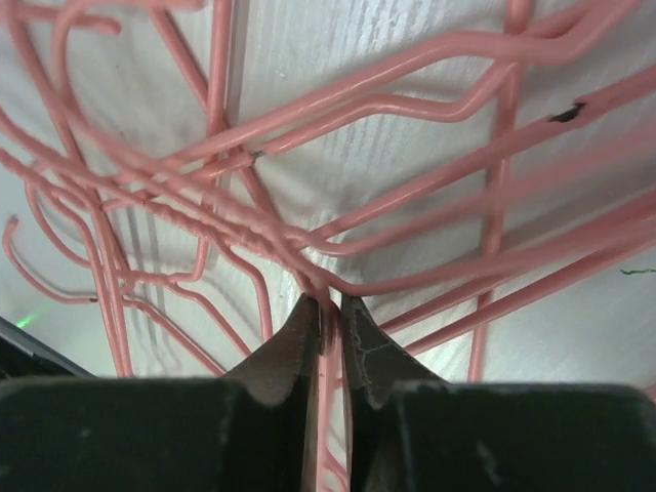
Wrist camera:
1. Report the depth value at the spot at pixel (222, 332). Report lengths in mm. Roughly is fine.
Approx. 215 millimetres.
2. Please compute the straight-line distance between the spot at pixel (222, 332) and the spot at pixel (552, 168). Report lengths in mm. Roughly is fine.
Approx. 166 millimetres.
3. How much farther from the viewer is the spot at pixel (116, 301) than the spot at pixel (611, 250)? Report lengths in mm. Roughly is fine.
Approx. 135 millimetres.
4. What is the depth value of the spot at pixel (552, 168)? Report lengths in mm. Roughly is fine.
Approx. 98 millimetres.
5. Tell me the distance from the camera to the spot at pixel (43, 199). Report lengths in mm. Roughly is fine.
Approx. 216 millimetres.
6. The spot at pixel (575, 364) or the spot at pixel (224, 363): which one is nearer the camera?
The spot at pixel (575, 364).
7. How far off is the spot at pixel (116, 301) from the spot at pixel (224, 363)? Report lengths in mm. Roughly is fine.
Approx. 67 millimetres.
